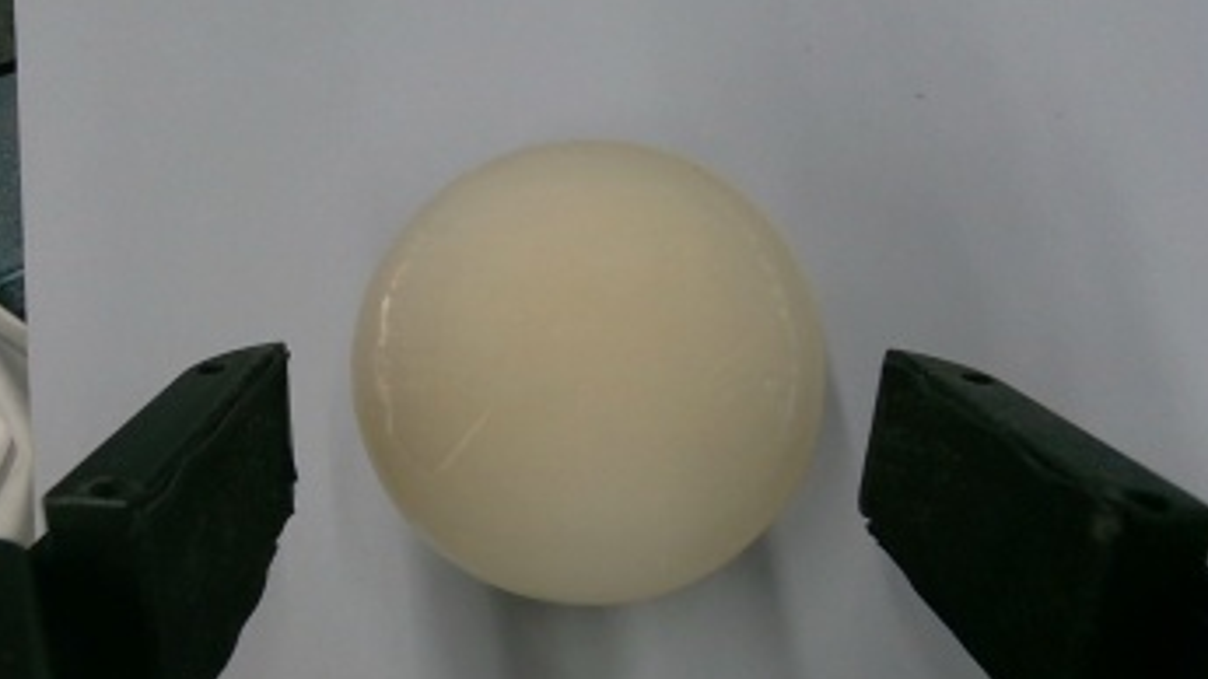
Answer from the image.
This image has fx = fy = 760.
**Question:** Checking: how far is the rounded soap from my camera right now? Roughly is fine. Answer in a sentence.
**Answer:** The z-distance from the camera to the rounded soap is 96 millimetres.

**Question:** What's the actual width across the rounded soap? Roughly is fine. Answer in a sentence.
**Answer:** The real-world width of the rounded soap is close to 61 millimetres.

